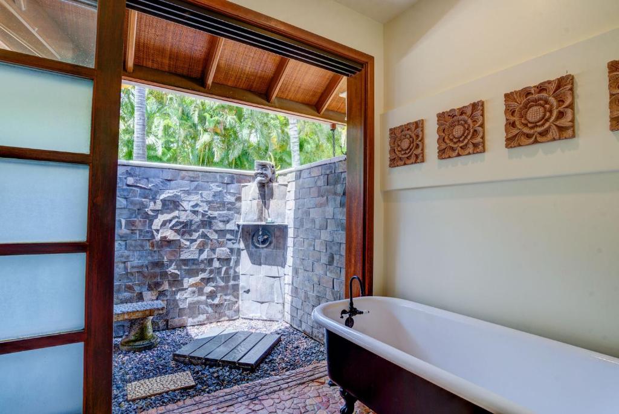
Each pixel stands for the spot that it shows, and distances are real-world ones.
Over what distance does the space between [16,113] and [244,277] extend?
10.4ft

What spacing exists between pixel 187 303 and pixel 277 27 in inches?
126

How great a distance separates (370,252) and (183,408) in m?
1.66

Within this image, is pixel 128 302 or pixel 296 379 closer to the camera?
pixel 296 379

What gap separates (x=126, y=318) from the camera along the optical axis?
10.2 feet

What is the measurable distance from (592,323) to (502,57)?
1432mm

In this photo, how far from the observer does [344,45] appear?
92.5 inches

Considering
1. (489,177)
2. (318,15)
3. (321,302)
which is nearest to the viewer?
(489,177)

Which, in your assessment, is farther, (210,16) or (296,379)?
(296,379)

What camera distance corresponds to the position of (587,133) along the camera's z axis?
1.43 metres

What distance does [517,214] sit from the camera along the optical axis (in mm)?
1703

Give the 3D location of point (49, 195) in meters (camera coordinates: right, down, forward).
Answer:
(-1.13, -0.05, 1.39)

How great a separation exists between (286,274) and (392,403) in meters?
2.61

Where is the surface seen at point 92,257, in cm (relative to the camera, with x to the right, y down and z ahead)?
(-98, 23, 143)

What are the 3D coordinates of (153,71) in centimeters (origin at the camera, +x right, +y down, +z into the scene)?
(-133, -116, 270)

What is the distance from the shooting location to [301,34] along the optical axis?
2.14 meters

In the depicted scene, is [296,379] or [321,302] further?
[321,302]

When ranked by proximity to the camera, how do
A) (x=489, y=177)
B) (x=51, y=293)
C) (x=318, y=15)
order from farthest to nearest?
(x=318, y=15) > (x=489, y=177) > (x=51, y=293)

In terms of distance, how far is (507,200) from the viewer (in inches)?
68.9

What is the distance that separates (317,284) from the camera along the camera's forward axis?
332 cm

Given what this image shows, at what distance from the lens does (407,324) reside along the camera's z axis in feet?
6.74

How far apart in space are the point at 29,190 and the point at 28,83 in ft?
1.50

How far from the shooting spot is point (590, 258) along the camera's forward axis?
4.74ft
